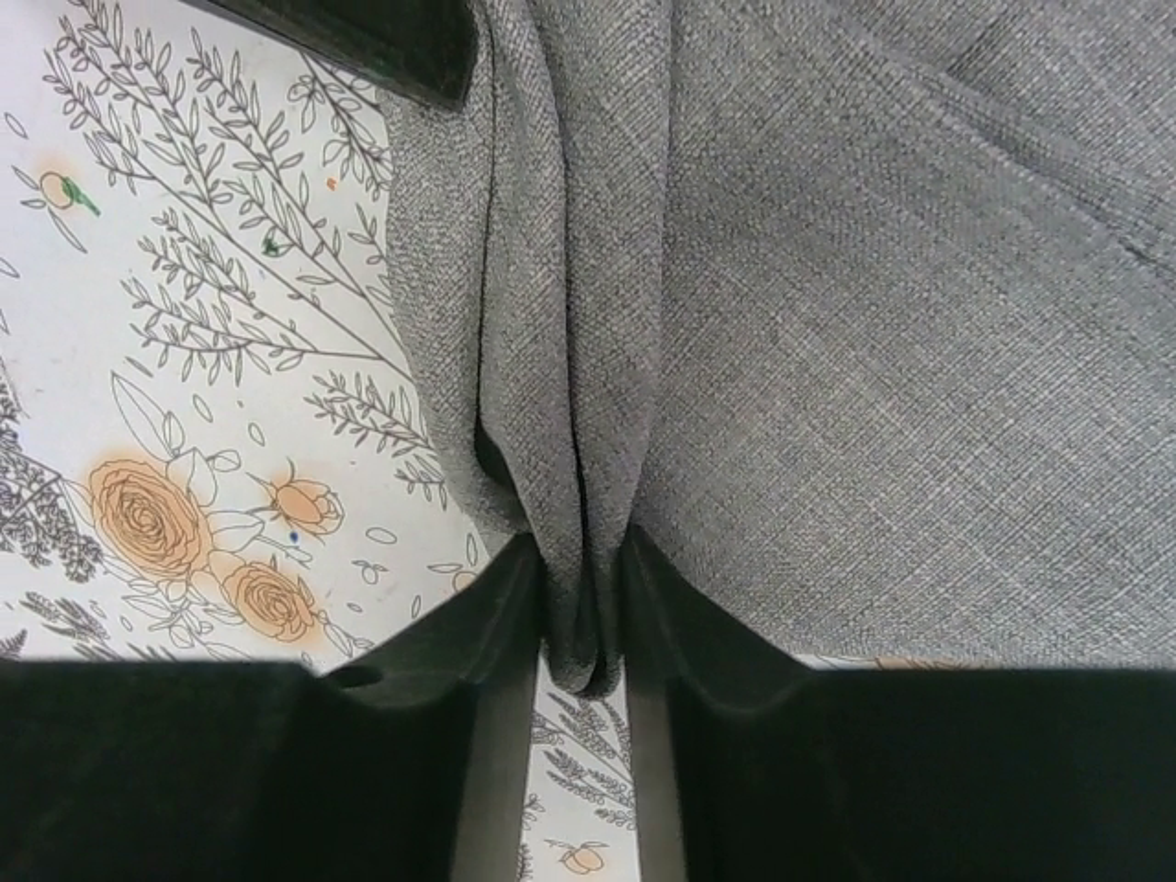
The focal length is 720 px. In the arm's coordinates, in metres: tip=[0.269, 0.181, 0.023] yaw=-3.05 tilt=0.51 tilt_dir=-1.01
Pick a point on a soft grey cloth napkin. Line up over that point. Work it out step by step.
Soft grey cloth napkin: pixel (791, 285)
Spot straight below the gripper: (582, 542)
Error right in the picture ≈ 0.036 m
Error up in the picture ≈ 0.054 m
Picture right, in the arm's axes = (cos(yaw), sin(yaw)) = (cos(-3.05), sin(-3.05)) = (-0.996, -0.091)
Picture up, in the arm's axes = (-sin(yaw), cos(yaw)) = (0.091, -0.996)
Move = error right × picture right + error up × picture up = 0.036 × (-0.996, -0.091) + 0.054 × (0.091, -0.996) = (-0.031, -0.057) m
New position = tip + move = (0.269, 0.181) + (-0.031, -0.057) = (0.238, 0.124) m
Length of the move = √((-0.031)² + (-0.057)²) = 0.065 m
Lined up before the move (within 0.02 m)? 0.065 ≥ 0.02, so no
